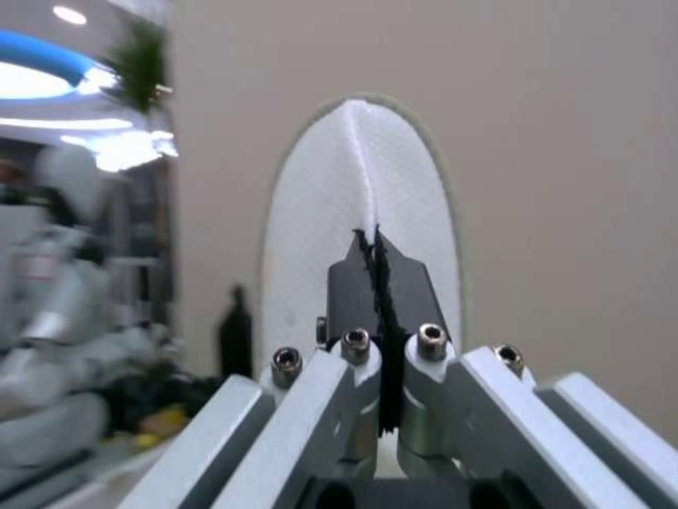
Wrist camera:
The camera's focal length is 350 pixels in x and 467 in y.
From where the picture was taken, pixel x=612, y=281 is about 0.91 metres away.
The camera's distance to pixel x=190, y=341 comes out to 2.11 metres.
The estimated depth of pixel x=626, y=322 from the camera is 0.90 metres.
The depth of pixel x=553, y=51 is 0.95 metres.
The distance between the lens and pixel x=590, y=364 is 0.95 metres.
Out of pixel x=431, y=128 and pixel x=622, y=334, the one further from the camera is pixel x=431, y=128.
